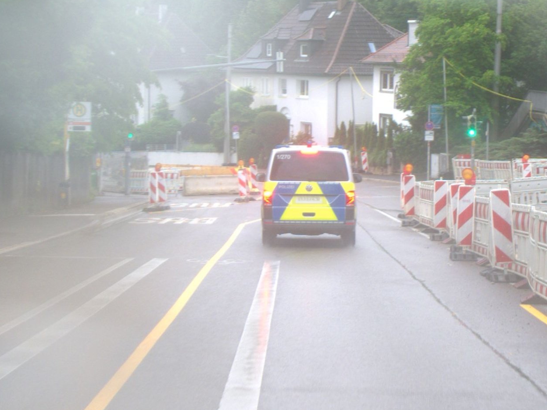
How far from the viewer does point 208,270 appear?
22.4 metres

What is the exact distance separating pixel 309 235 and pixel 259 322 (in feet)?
43.0

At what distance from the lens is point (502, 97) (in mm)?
74827

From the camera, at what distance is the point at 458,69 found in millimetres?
72302

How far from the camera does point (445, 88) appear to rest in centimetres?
7236

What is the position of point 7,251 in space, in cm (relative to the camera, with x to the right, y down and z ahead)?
(-443, 78, 2495)

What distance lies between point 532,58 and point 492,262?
49.5 m

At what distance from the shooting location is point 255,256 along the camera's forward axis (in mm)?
26099

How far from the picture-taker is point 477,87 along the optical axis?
72.7m

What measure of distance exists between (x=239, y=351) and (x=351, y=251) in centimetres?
1505

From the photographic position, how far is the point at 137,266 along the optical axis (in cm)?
2318

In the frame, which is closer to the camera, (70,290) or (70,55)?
(70,290)

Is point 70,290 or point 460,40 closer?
point 70,290

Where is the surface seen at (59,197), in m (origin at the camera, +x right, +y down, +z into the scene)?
(-6.45, -0.23, 45.13)

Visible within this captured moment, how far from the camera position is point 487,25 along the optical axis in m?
71.9

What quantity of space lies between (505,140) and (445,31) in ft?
20.0

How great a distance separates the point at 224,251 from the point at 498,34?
45957 millimetres

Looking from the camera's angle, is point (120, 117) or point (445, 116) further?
point (445, 116)

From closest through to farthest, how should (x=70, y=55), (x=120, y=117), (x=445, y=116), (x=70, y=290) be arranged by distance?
(x=70, y=290) → (x=70, y=55) → (x=120, y=117) → (x=445, y=116)

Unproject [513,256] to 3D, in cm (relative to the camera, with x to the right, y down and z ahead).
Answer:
(337, 72, 2123)

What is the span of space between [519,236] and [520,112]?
195ft

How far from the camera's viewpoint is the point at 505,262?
2242 centimetres

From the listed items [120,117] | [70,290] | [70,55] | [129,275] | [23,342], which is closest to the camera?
[23,342]
